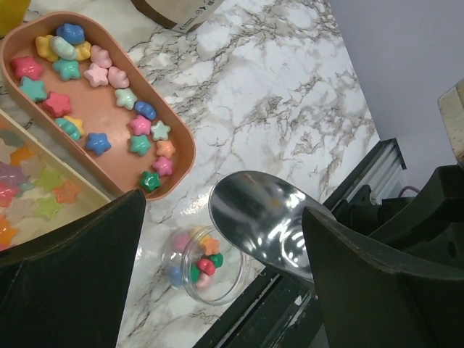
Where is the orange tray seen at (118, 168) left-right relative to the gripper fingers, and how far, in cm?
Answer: 11.6 to the left
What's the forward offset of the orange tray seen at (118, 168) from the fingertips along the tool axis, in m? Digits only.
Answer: 0.119
